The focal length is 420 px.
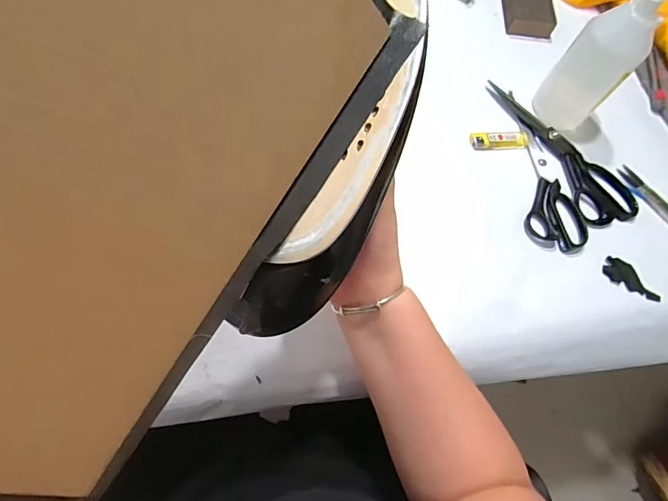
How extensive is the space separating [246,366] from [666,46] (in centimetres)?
77.1

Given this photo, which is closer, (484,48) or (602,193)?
(602,193)

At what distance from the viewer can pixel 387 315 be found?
1.154ft

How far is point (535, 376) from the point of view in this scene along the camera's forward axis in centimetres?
48.1

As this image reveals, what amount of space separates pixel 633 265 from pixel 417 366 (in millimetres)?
346

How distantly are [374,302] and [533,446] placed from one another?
3.865ft

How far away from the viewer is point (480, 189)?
578mm

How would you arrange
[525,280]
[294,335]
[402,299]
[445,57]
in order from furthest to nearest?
[445,57]
[525,280]
[294,335]
[402,299]

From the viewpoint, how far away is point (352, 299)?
34.9 centimetres

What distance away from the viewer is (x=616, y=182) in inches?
22.03

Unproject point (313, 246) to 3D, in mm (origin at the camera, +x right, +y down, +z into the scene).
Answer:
(-11, -2, 222)

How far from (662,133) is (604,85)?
0.163m

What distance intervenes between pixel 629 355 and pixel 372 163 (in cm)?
46.1

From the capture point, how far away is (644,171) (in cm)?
63.2

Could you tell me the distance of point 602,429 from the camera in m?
1.192

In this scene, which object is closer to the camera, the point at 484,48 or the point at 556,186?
the point at 556,186

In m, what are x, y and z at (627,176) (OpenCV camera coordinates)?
(0.389, -0.098, 0.570)

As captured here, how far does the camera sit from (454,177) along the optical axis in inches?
23.55

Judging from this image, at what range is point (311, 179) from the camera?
0.230 m

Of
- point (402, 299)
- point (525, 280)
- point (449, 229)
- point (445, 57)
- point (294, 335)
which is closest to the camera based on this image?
point (402, 299)

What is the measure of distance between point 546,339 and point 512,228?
0.454ft

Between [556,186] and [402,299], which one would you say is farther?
[556,186]

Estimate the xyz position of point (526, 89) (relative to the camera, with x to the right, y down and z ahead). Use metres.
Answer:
(0.283, -0.237, 0.626)
